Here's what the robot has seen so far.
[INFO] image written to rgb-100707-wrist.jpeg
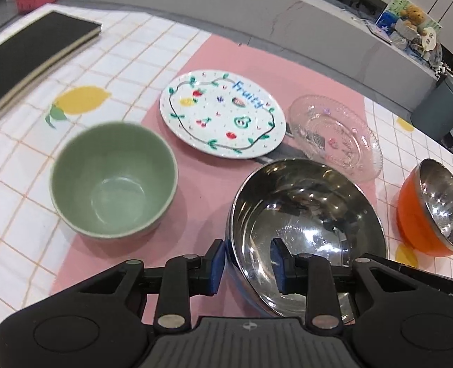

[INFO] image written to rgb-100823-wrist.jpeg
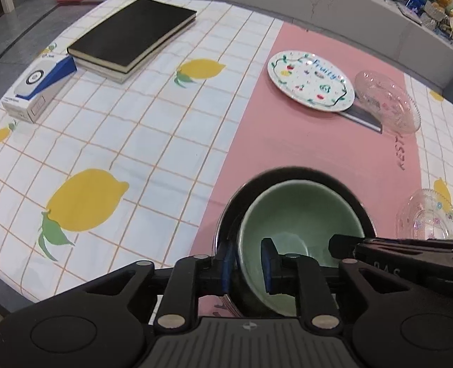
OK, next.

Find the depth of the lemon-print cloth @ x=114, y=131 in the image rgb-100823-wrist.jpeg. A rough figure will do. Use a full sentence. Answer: Measured from the camera, the lemon-print cloth @ x=114, y=131 in the image rgb-100823-wrist.jpeg is 302 millimeters away.
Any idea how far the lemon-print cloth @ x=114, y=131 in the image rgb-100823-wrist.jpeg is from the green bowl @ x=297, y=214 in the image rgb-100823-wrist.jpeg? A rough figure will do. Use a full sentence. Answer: A string stretched from the lemon-print cloth @ x=114, y=131 in the image rgb-100823-wrist.jpeg to the green bowl @ x=297, y=214 in the image rgb-100823-wrist.jpeg would measure 240 millimeters.
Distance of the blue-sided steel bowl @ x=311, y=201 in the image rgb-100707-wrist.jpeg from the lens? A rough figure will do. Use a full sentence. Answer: From the lens, the blue-sided steel bowl @ x=311, y=201 in the image rgb-100707-wrist.jpeg is about 206 millimeters away.
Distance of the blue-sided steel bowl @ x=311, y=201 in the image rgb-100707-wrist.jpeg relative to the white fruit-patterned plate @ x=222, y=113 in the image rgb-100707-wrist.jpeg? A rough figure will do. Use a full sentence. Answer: In the real scene, the white fruit-patterned plate @ x=222, y=113 in the image rgb-100707-wrist.jpeg and the blue-sided steel bowl @ x=311, y=201 in the image rgb-100707-wrist.jpeg are separated by 147 millimeters, point to point.
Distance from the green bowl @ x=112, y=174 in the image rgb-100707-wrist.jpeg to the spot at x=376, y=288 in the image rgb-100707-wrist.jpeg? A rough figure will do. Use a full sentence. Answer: The distance from the spot at x=376, y=288 in the image rgb-100707-wrist.jpeg to the green bowl @ x=112, y=174 in the image rgb-100707-wrist.jpeg is 207 millimeters.
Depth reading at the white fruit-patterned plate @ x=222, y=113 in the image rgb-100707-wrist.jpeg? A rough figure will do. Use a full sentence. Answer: The image puts the white fruit-patterned plate @ x=222, y=113 in the image rgb-100707-wrist.jpeg at a depth of 291 millimeters.
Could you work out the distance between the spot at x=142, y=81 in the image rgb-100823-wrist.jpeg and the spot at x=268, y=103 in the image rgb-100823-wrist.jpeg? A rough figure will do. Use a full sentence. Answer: distance from the spot at x=142, y=81 in the image rgb-100823-wrist.jpeg to the spot at x=268, y=103 in the image rgb-100823-wrist.jpeg is roughly 183 millimeters
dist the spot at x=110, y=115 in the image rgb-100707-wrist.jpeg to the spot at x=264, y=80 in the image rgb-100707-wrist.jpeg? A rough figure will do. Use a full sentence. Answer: The actual distance between the spot at x=110, y=115 in the image rgb-100707-wrist.jpeg and the spot at x=264, y=80 in the image rgb-100707-wrist.jpeg is close to 218 millimeters.
